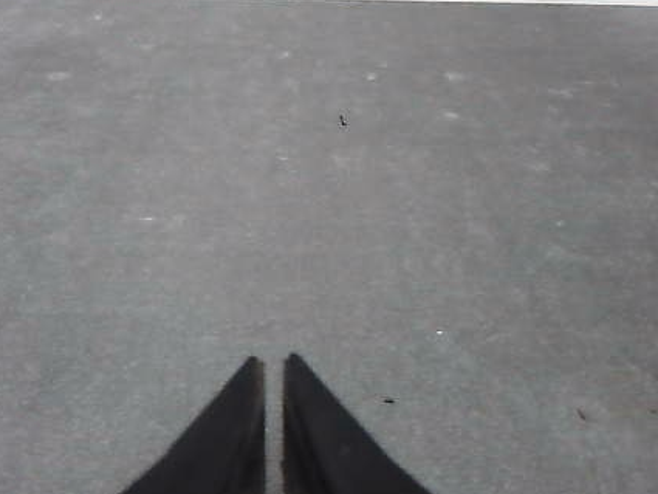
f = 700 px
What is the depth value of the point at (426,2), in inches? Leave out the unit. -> 27.8
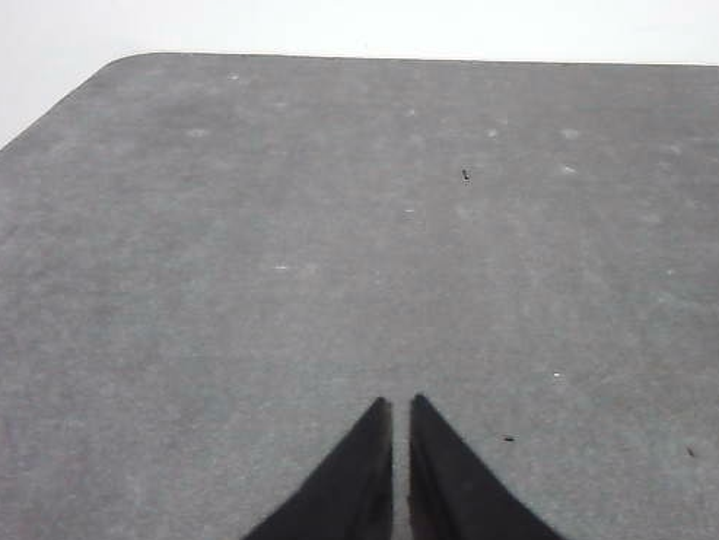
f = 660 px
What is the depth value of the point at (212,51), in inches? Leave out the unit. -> 28.0
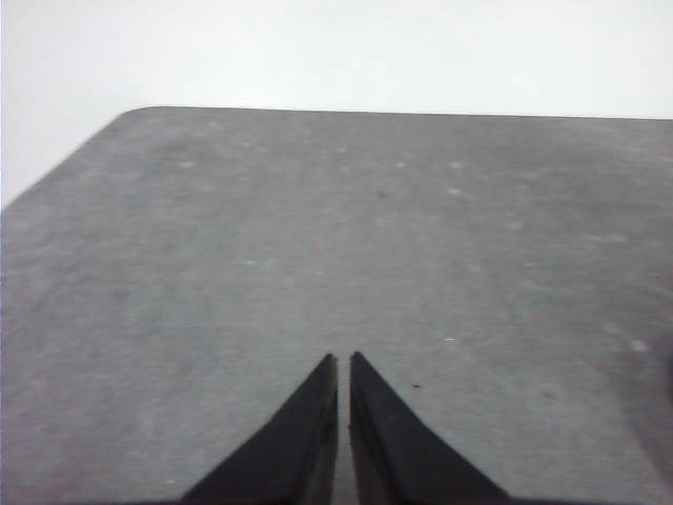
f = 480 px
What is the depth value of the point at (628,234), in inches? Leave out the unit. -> 16.8
